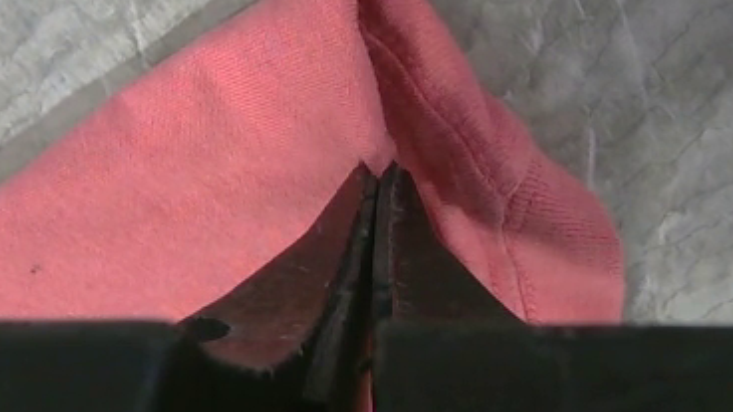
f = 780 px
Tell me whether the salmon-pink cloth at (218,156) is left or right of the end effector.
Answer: left
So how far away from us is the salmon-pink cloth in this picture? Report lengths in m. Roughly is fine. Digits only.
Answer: 0.15
